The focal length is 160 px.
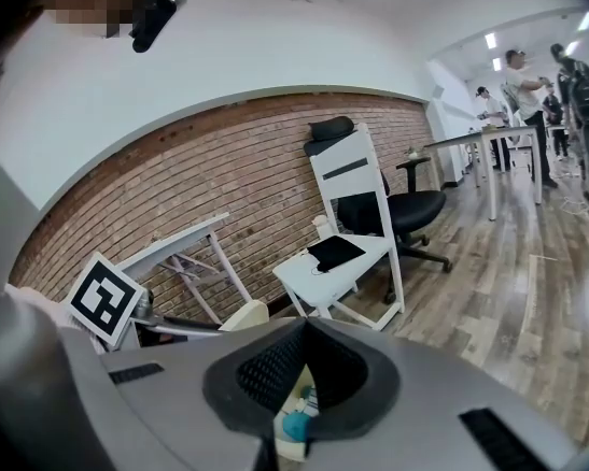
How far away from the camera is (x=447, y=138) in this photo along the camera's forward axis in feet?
5.209

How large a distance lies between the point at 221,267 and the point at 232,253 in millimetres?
110

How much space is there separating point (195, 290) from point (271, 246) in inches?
20.94

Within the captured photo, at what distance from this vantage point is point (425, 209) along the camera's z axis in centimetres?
62.2

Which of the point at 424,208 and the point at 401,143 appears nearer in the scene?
the point at 424,208

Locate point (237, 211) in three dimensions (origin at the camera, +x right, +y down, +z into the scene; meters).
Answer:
(-0.351, -0.149, 0.978)

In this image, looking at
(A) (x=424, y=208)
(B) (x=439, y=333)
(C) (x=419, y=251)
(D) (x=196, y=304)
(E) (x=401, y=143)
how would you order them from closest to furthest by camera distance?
1. (B) (x=439, y=333)
2. (A) (x=424, y=208)
3. (C) (x=419, y=251)
4. (D) (x=196, y=304)
5. (E) (x=401, y=143)

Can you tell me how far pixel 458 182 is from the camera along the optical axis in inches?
69.33

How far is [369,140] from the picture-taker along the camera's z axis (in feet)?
1.564

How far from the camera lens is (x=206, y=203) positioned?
35.79 inches

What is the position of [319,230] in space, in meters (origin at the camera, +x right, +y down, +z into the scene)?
(0.118, -0.024, 0.768)

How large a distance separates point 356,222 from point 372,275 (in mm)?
462

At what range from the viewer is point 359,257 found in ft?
1.723

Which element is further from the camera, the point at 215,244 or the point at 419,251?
the point at 419,251

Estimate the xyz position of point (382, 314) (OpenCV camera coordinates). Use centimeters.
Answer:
(44.3, 40.4, 70.2)

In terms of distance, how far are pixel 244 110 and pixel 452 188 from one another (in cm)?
288.8

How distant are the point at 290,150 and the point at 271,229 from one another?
22.20 inches

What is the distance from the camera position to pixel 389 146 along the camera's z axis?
1395 mm

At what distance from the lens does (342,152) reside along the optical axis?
1.935ft

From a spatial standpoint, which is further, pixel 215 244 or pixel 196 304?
pixel 196 304

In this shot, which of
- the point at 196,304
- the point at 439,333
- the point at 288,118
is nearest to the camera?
the point at 439,333

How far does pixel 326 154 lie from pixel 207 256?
0.866 meters

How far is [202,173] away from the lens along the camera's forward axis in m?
0.886
